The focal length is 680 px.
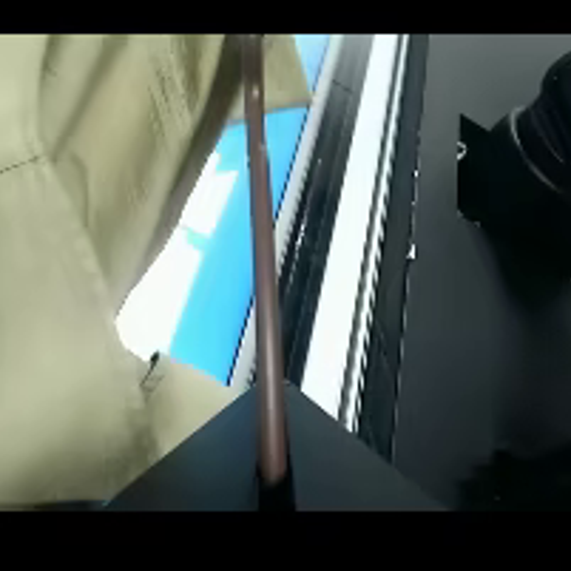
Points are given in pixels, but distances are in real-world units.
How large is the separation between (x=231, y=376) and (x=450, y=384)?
0.16 meters

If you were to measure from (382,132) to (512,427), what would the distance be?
0.26m

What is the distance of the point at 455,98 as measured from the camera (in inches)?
26.29

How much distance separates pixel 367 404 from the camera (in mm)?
406

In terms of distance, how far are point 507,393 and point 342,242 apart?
15.3 cm

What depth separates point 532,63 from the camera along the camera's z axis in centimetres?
81.3

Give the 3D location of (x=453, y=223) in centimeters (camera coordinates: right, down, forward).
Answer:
(13.4, -5.0, 55.0)

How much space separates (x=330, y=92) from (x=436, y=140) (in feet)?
0.35

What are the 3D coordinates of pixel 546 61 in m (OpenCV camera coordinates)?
(0.317, -0.273, 0.840)

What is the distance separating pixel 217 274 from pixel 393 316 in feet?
0.42

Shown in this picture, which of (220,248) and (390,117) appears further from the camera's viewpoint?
(390,117)

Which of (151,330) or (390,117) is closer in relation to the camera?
(151,330)

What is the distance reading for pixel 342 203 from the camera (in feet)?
1.64

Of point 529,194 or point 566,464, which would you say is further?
point 529,194

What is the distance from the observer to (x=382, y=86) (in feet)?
2.03

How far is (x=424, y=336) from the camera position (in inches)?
18.12

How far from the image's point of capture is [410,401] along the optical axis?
0.42 meters

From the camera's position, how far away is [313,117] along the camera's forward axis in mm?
539

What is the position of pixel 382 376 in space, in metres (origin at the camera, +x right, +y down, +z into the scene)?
(0.059, 0.056, 0.423)

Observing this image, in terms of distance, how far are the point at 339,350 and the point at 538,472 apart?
0.13m

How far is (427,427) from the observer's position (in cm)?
41.7
